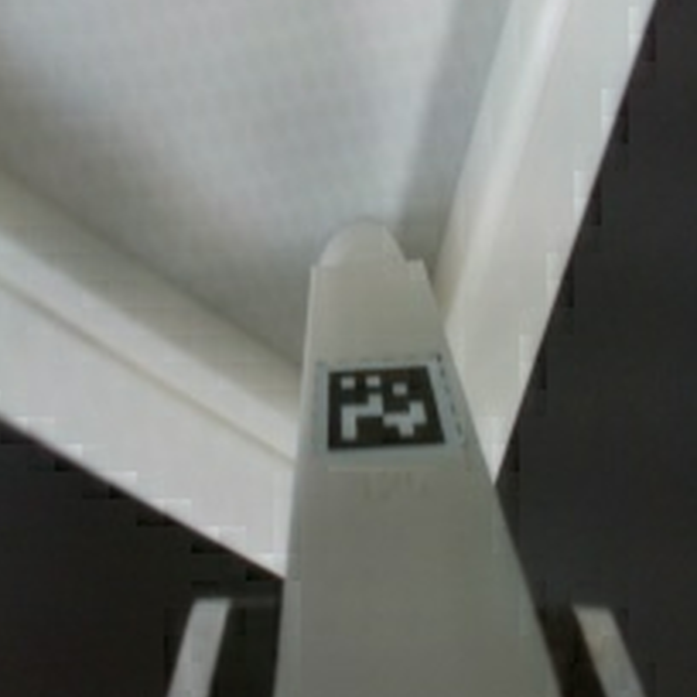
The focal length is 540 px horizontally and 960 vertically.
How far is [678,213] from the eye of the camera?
0.181 m

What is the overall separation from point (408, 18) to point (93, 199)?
0.101 m

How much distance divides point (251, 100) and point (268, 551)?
0.078 metres

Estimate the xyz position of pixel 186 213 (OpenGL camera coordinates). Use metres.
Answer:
(-0.051, 0.024, -0.171)

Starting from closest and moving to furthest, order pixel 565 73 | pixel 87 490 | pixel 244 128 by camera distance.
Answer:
pixel 565 73, pixel 244 128, pixel 87 490

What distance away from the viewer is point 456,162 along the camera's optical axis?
0.173m

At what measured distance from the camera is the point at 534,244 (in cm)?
15.3

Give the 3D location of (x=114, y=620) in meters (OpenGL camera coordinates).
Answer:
(-0.085, -0.056, -0.199)

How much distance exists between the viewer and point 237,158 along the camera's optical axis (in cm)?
16.9

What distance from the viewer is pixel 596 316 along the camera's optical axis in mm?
187

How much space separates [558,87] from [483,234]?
29 millimetres

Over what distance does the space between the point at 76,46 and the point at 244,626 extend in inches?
4.91

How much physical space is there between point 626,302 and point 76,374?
0.176 m

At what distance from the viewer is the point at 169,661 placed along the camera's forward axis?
0.203 meters

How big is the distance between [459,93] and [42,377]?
131mm

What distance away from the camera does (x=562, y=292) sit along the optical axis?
184mm

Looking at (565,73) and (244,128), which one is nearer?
(565,73)

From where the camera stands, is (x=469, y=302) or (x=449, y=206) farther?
(x=449, y=206)

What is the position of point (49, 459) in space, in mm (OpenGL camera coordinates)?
(-101, -21, -186)

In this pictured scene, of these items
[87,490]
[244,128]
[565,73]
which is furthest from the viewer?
[87,490]

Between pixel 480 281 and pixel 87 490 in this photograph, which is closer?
pixel 480 281

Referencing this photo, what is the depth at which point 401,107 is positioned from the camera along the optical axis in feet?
0.554

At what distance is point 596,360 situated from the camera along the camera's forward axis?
190 millimetres
